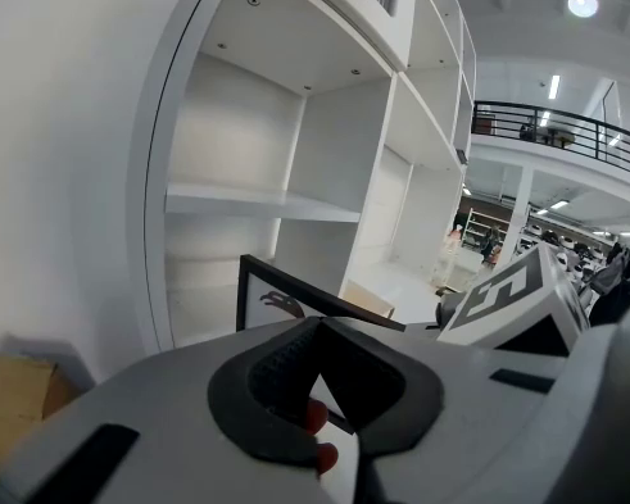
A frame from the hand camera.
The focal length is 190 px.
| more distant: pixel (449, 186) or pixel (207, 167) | Pixel (449, 186) |
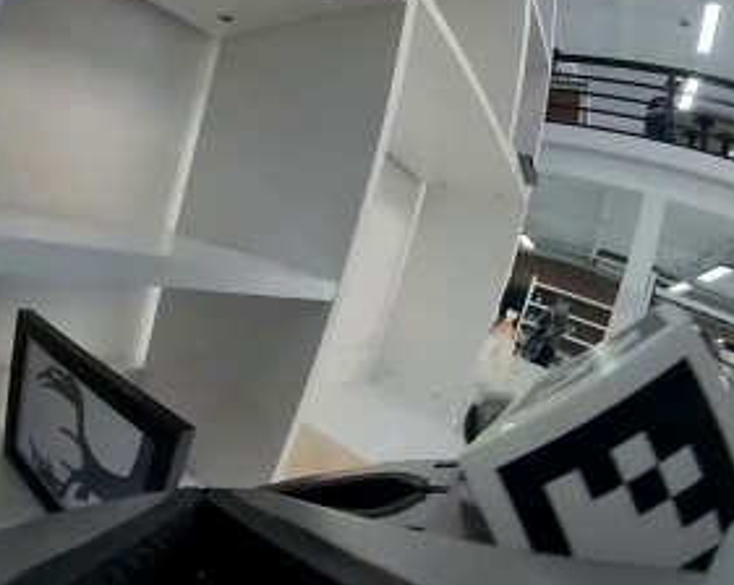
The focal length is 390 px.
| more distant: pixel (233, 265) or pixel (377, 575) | Pixel (233, 265) |
